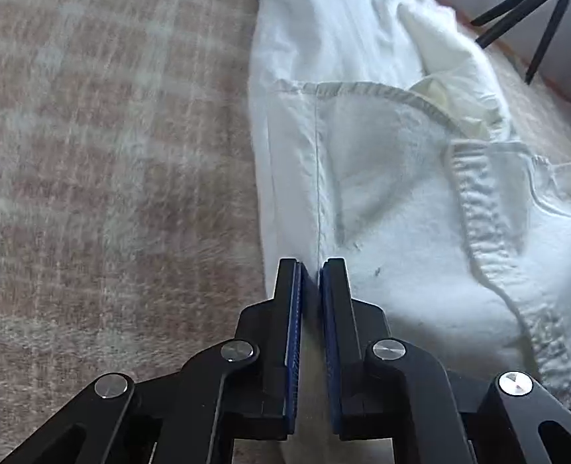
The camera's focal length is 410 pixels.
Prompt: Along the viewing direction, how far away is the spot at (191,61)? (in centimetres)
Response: Depth: 17.8 cm.

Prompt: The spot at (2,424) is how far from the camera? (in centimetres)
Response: I'd say 8.3 cm.

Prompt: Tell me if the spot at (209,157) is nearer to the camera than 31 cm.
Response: Yes

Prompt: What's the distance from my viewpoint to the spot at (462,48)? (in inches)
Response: Around 10.4 in.

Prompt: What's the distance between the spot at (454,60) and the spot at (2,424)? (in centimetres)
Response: 32.3 cm or so.

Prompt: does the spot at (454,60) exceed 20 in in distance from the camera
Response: No

